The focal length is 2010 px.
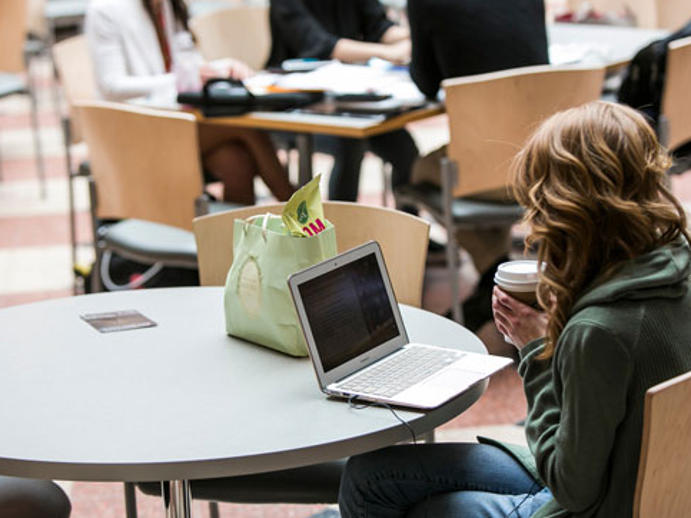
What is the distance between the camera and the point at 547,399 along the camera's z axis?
9.27ft

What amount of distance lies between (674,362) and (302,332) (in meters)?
0.72

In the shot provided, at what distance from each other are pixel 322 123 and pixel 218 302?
2017 mm

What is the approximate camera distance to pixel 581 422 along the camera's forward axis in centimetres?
259

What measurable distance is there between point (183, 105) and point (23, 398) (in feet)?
10.4

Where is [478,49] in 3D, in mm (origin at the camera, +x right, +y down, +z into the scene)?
(388, -611, 5864)

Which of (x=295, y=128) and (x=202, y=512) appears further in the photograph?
(x=295, y=128)

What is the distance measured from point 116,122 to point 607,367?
323cm

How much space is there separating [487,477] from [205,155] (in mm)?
3568

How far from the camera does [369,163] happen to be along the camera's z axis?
10.2 m

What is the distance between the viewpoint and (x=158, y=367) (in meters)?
3.22

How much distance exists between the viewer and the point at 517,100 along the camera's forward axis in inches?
217

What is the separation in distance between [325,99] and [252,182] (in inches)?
22.0

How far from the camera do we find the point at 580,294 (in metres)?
2.73

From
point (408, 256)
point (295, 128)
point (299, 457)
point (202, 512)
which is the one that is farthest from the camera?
point (295, 128)

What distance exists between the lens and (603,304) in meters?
2.63

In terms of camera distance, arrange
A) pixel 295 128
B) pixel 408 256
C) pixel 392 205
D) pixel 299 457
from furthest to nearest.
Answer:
1. pixel 392 205
2. pixel 295 128
3. pixel 408 256
4. pixel 299 457

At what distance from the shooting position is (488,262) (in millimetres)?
6652

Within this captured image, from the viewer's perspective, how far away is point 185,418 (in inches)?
113

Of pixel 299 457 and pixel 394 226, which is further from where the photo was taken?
pixel 394 226

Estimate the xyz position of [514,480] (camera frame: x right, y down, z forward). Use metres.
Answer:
(0.27, 0.35, 3.17)

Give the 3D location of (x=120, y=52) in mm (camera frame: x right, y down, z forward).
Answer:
(-769, -708, 6877)

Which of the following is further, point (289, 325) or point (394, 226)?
point (394, 226)
